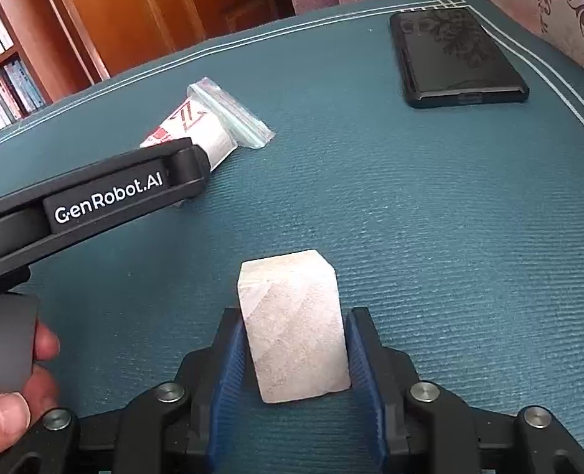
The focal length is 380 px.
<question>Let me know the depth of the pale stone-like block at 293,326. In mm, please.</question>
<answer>I'd say 116 millimeters.</answer>
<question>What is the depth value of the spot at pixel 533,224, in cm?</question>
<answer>The camera is 13.6 centimeters from the spot at pixel 533,224.</answer>
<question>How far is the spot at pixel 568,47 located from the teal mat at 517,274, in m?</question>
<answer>The distance is about 0.199 meters.</answer>
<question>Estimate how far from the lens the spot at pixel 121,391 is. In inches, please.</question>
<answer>It's about 5.5 inches away.</answer>
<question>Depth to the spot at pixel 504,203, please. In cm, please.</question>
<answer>I'd estimate 14.7 centimeters.</answer>
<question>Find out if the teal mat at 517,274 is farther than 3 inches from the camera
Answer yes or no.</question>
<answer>yes</answer>
